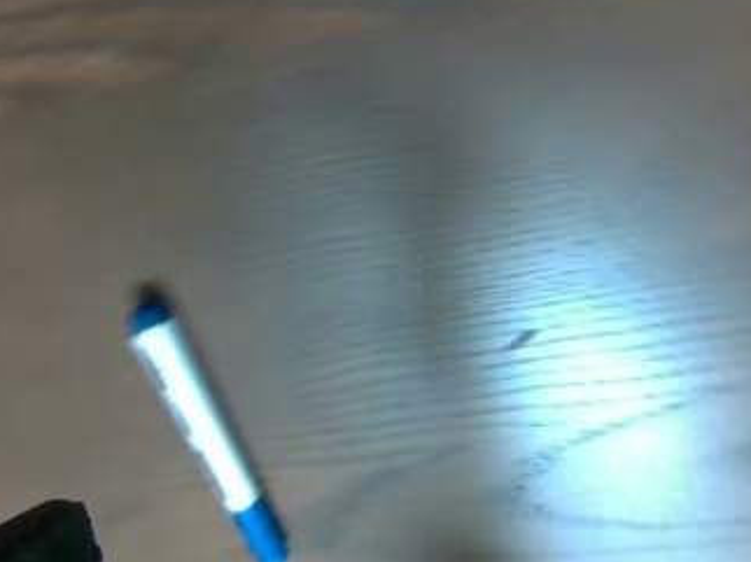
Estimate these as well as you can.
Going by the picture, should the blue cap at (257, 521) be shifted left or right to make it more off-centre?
left
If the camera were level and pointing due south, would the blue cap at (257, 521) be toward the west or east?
east
